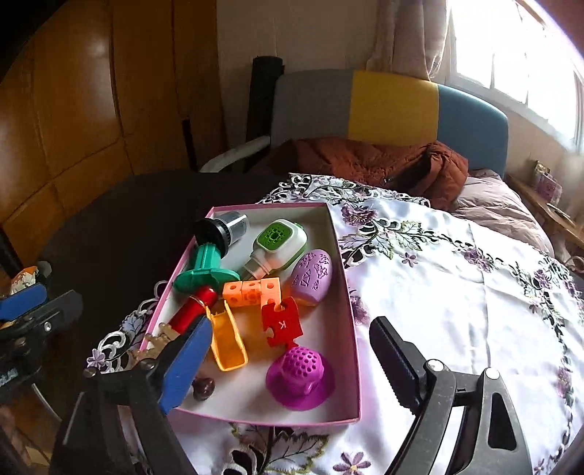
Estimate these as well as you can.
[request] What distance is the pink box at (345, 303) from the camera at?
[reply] 0.208 m
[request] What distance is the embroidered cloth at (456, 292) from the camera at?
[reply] 0.240 m
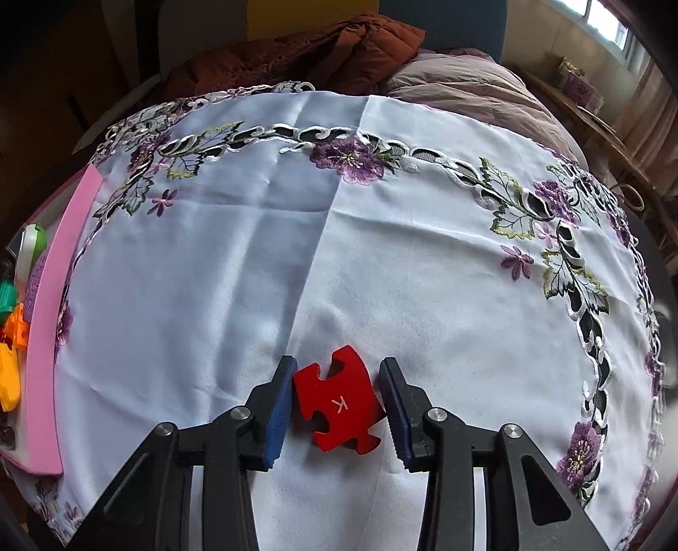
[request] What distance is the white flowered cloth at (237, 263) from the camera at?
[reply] 0.143 m
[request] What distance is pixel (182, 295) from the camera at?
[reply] 0.133 m
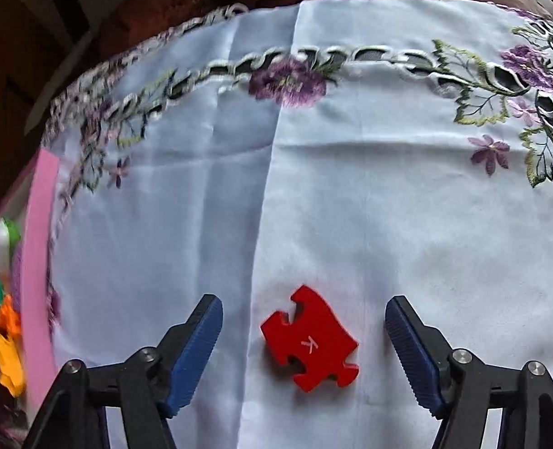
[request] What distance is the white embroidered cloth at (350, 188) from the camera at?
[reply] 0.143 m
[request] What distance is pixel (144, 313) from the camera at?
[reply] 0.152 m
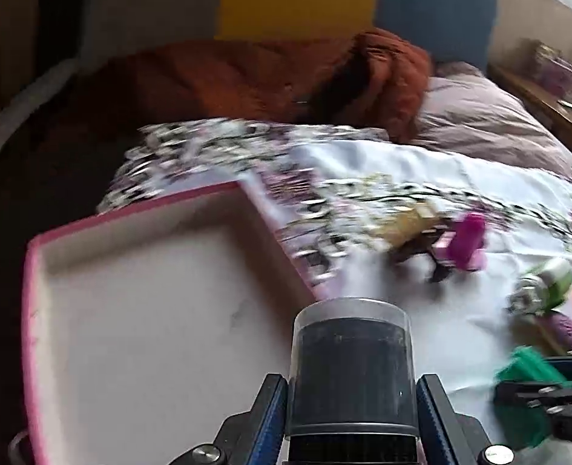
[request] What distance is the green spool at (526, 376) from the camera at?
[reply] 0.196 m
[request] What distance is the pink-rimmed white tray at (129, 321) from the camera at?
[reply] 0.238 m
